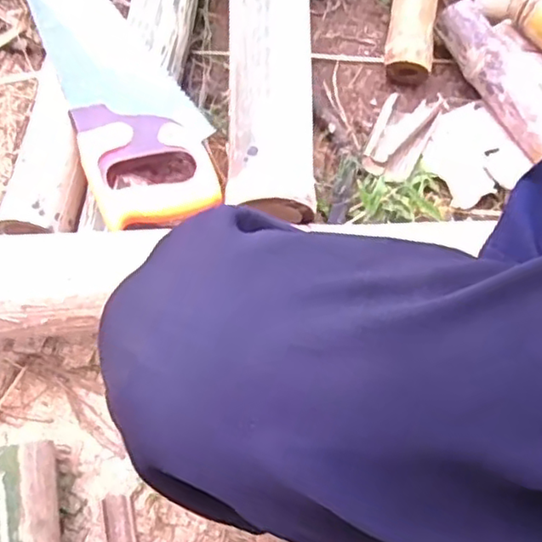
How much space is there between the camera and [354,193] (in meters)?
0.693

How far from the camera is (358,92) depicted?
30.07 inches

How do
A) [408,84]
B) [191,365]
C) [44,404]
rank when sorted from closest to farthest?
[191,365] < [44,404] < [408,84]

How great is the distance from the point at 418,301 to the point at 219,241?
0.296 feet

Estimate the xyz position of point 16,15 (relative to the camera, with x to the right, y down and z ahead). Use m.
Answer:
(-0.298, -0.300, 0.722)

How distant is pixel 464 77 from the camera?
0.754 metres

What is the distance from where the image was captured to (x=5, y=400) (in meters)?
0.617

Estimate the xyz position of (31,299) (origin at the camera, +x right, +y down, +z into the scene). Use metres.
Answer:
(-0.195, 0.023, 0.510)

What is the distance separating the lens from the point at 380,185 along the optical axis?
2.311ft

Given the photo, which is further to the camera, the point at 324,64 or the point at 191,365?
the point at 324,64

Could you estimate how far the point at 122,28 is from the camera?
668 mm

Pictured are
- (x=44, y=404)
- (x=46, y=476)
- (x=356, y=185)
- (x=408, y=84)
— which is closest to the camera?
(x=46, y=476)

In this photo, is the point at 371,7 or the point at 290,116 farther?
the point at 371,7

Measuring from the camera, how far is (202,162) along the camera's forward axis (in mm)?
604

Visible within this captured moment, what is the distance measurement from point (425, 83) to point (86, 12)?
1.306ft

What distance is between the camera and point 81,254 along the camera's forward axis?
0.542 meters

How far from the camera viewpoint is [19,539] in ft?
1.693

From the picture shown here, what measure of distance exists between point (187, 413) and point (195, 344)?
0.090 ft

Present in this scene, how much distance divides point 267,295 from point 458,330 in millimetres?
81

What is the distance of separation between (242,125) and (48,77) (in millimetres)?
220

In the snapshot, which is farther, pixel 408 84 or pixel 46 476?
pixel 408 84

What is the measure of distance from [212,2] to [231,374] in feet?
2.059

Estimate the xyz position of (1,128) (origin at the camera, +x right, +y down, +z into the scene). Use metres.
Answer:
(-0.310, -0.164, 0.713)
